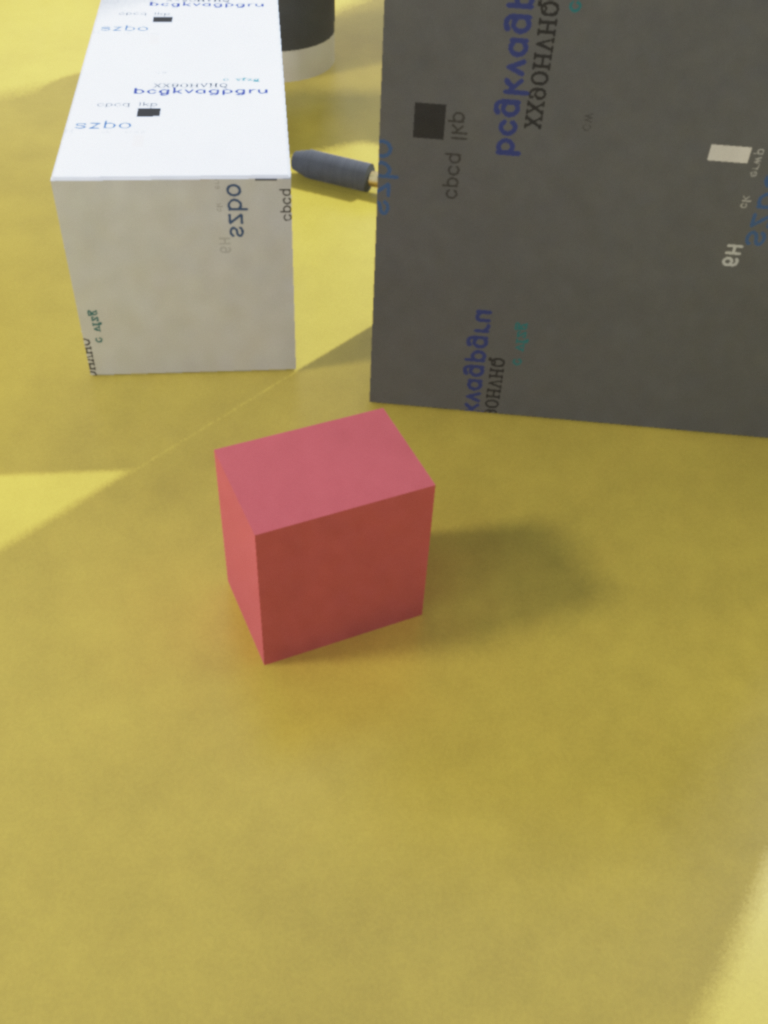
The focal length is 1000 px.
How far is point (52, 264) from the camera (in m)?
0.37
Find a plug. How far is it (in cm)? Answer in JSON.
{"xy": [335, 169], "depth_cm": 41.8}
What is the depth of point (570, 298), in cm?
28.9
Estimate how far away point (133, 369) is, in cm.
32.7
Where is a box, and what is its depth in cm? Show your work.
Position in the image: (180, 190)
Edge pixels: (52, 189), (290, 182)
Apparent size = sqrt((290 - 52)^2 + (189 - 182)^2) = 238 px
Physical size ≈ 6.6 cm
Depth = focal length * physical size / apparent size = 1000 * 6.6 / 238 = 27.7 cm
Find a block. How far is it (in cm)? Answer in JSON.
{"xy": [324, 532], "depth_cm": 22.4}
